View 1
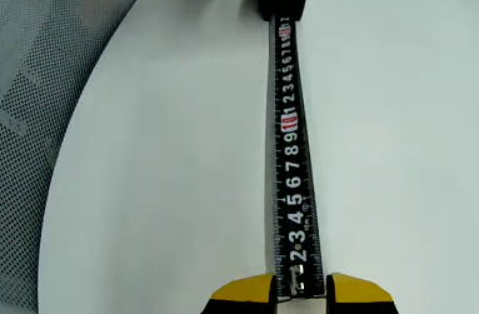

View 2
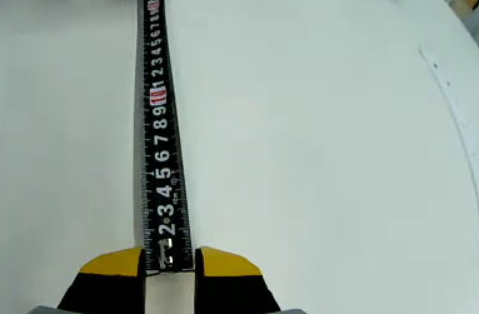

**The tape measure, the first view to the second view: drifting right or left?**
left

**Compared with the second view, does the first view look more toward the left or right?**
left

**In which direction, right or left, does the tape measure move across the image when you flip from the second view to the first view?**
right

